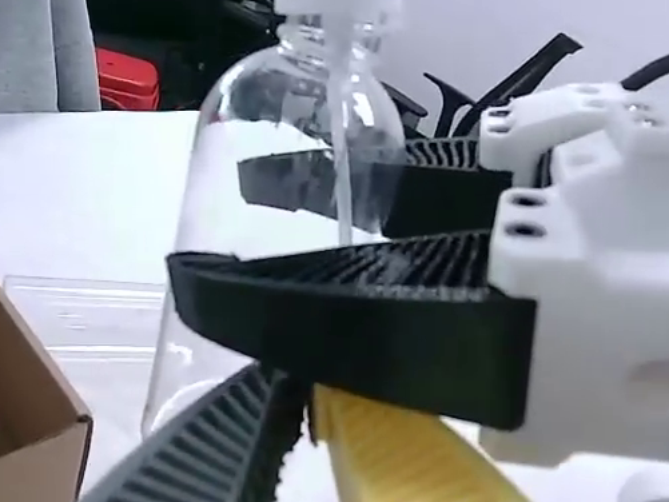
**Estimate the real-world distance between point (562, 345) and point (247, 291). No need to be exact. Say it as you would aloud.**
Forty-nine millimetres

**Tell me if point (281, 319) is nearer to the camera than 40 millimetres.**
No

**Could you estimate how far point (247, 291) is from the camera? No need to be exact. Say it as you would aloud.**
Ninety-seven millimetres

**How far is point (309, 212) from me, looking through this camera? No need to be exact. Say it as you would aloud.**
One hundred thirty-one millimetres

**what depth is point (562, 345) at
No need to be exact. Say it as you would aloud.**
Eighty-seven millimetres

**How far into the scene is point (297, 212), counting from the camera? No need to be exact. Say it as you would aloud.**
One hundred thirty millimetres

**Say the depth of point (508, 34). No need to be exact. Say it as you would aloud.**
One thousand eight hundred ninety-seven millimetres

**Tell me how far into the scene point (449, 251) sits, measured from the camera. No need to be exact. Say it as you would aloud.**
One hundred two millimetres

